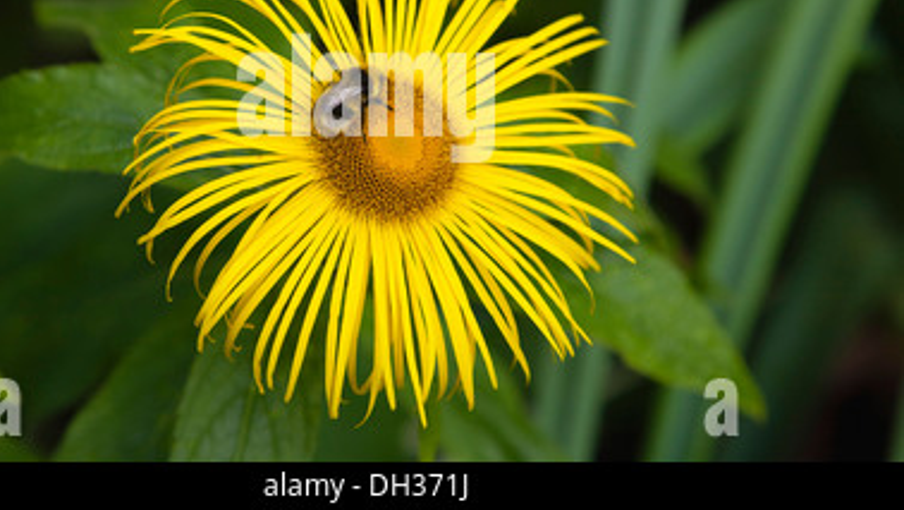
What depth would a depth sensor at the camera report for the yellow flower? (in inches)

About 10.8 inches

What depth would a depth sensor at the camera report for the broad green leaf at (53, 118)? (in inches)

About 11.2 inches

What depth would a depth sensor at the camera report for the golden flower disc? (in inches)

About 10.8 inches

